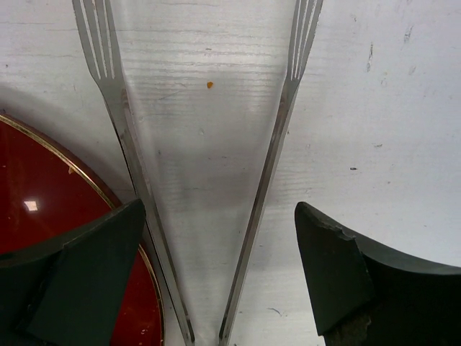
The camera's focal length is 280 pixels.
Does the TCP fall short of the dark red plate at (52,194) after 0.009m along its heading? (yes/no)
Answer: Yes.
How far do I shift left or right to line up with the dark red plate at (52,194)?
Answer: 0.107m to the left.
